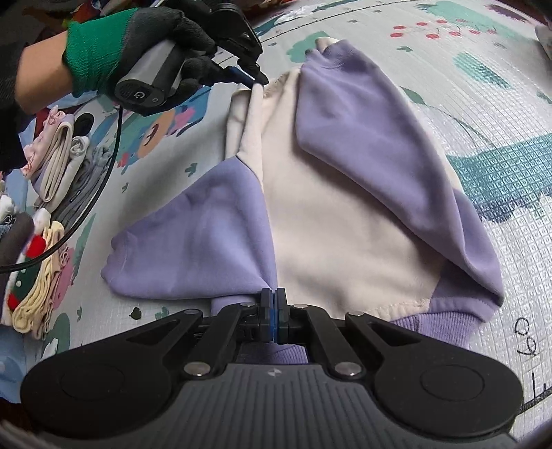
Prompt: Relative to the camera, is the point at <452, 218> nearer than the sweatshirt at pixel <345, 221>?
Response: yes

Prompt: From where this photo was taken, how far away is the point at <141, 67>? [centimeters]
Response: 14.2 centimeters or so.

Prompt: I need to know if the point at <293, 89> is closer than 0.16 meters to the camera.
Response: no

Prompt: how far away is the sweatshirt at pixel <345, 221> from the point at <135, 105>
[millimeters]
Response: The distance is about 189 millimeters.

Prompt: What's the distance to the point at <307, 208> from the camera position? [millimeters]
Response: About 211 millimeters from the camera.

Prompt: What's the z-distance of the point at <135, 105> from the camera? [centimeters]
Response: I'd say 16.3 centimeters.

